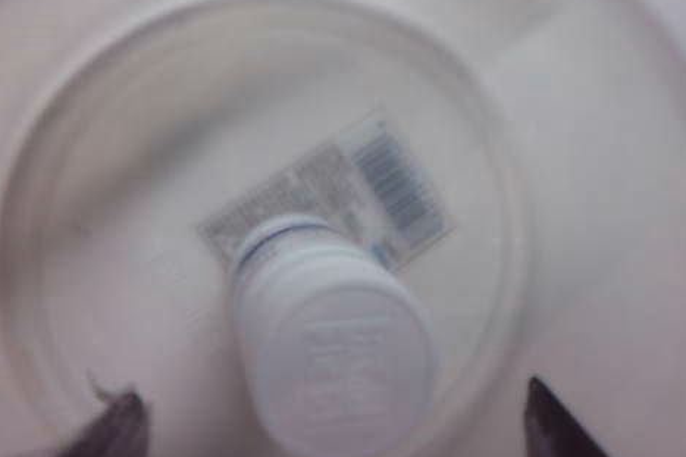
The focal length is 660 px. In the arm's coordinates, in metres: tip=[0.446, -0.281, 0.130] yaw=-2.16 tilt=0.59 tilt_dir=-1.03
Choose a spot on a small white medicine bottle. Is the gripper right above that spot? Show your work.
Small white medicine bottle: at (335, 356)
Spot straight below the gripper: (318, 382)
Offset right in the picture ≈ 0.003 m
Offset up in the picture ≈ 0.003 m
Picture right, in the arm's axes = (cos(yaw), sin(yaw)) = (cos(-2.16), sin(-2.16)) = (-0.556, -0.831)
Picture up, in the arm's axes = (-sin(yaw), cos(yaw)) = (0.831, -0.556)
Move = offset right × picture right + offset up × picture up = 0.003 × (-0.556, -0.831) + 0.003 × (0.831, -0.556) = (0.001, -0.004) m
Target = tip + move = (0.446, -0.281) + (0.001, -0.004) = (0.447, -0.285) m
Distance to move = √(0.001² + (-0.004)²) = 0.004 m
Lined up (within 0.02 m)? 0.004 < 0.02, so yes
